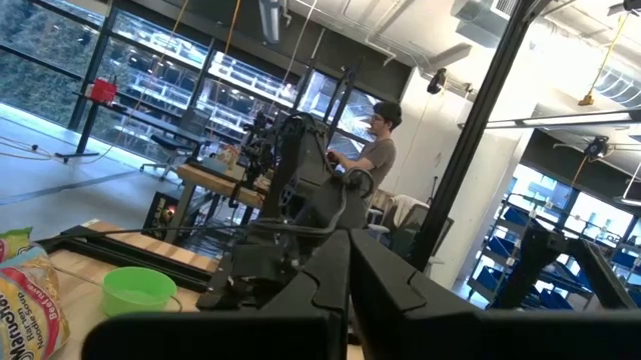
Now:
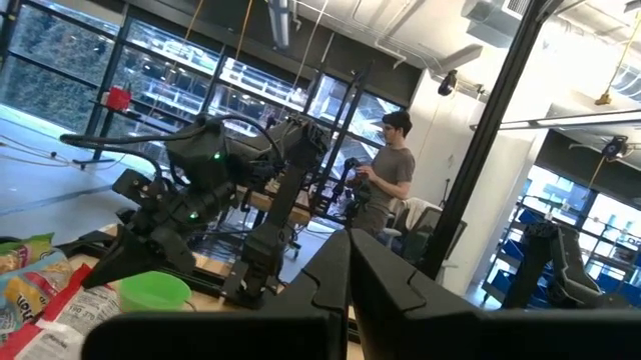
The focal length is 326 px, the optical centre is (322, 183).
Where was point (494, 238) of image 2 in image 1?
[480, 235]
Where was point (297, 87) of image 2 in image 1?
[287, 83]
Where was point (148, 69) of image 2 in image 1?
[135, 61]
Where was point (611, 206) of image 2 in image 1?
[592, 204]
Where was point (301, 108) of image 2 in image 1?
[291, 104]
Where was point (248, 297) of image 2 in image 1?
[236, 293]
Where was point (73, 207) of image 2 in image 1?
[55, 202]
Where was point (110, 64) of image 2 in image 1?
[95, 55]
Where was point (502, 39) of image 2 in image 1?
[490, 39]
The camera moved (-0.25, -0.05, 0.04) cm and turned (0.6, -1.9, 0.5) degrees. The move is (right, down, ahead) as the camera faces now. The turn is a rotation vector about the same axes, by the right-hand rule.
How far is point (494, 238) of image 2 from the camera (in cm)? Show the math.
Match in image 1: (480, 235)
Lens distortion: small
With the camera's turn undone = (480, 235) rotated by (-0.6, 1.9, -0.5) degrees = (494, 238)
Parallax in x = 494 - 494 = 0 px, too small to triangulate
Estimated depth ≈ 366.3 cm
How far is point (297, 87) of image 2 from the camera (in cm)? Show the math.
Match in image 1: (287, 83)
Lens distortion: small
With the camera's turn undone = (287, 83) rotated by (-0.6, 1.9, -0.5) degrees = (297, 87)
Parallax in x = 297 - 297 = 0 px, too small to triangulate
Estimated depth ≈ 424.3 cm
